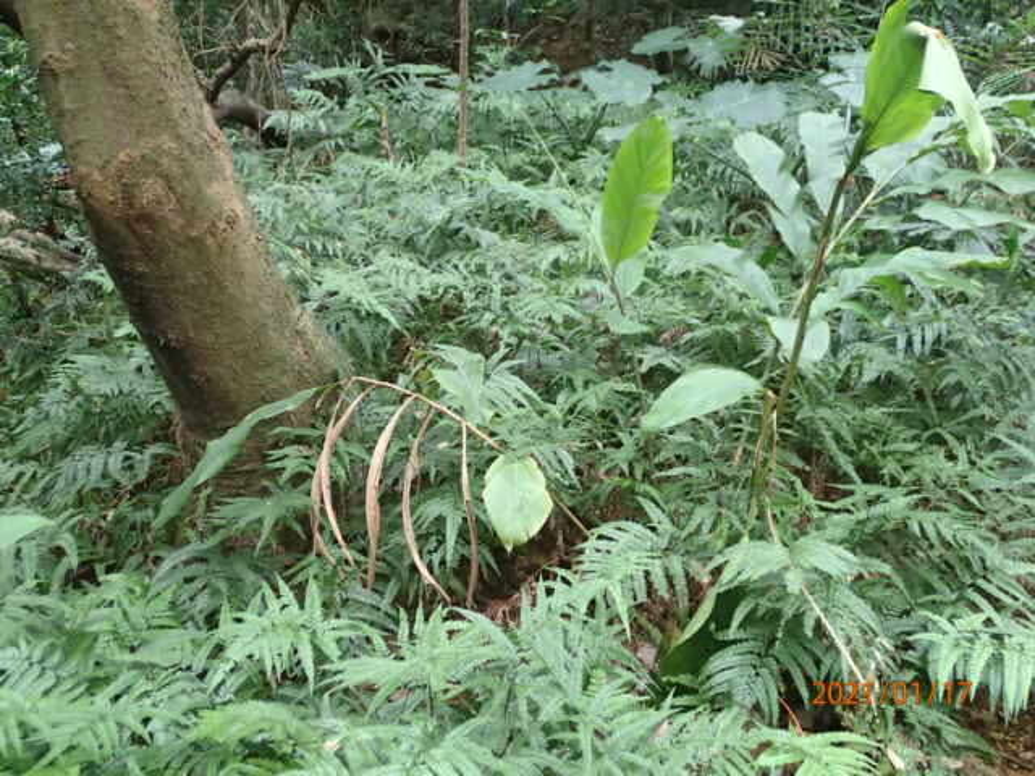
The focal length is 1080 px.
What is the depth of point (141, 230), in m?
2.152
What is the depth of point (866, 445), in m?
2.537
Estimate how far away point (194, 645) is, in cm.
198.6
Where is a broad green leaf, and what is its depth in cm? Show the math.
Pixel: (899, 267)
Edges: (817, 296), (1003, 259)
Size in pixels = √((1003 − 817)² + (296 − 259)²) = 190 px
True size ≈ 38.0 cm
Distance = focal length × true size ÷ size in pixels = 1080 × 38.0 ÷ 190 = 216.0 cm
